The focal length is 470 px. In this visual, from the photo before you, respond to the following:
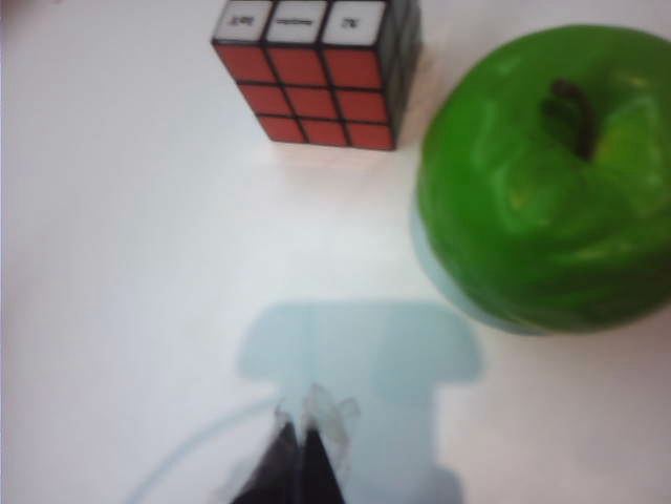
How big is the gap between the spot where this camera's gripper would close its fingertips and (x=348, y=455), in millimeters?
67

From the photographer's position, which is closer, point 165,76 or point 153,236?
point 153,236

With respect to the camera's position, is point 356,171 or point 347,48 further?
point 356,171

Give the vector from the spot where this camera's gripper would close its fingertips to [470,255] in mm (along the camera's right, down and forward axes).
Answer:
(40, -37, 22)

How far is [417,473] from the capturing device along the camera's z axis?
0.491ft

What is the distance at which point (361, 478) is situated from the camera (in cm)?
15.2

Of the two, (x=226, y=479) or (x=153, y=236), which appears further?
(x=153, y=236)

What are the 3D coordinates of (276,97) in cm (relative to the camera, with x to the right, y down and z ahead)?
(-2.5, -5.7, 17.5)

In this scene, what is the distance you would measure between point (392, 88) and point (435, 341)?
0.090m

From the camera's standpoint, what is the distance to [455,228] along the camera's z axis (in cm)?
11.7

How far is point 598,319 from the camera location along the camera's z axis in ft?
0.377

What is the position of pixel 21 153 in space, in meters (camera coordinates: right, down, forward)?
(-0.159, -0.049, 0.235)

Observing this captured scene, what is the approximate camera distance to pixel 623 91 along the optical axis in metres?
0.111

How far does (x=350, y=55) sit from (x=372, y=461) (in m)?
0.128

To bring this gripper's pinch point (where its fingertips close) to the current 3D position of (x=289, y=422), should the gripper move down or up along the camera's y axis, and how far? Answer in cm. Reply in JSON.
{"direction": "down", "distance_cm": 2.0}

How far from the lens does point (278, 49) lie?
151mm

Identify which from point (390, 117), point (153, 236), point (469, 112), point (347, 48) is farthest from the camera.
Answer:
point (153, 236)

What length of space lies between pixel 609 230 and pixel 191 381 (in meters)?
0.143

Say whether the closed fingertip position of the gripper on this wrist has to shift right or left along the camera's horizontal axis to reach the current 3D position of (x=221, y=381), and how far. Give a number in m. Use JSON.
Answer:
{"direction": "left", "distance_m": 0.035}

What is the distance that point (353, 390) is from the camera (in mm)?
162

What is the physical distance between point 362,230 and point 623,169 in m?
0.096

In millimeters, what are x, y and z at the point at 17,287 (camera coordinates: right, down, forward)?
(-140, 15, 205)

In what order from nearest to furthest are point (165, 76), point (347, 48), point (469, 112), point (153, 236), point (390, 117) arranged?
point (469, 112) → point (347, 48) → point (390, 117) → point (153, 236) → point (165, 76)

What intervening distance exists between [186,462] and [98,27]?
230 millimetres

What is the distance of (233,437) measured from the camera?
16.4 centimetres

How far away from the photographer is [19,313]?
20.0 cm

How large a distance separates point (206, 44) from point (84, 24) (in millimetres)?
81
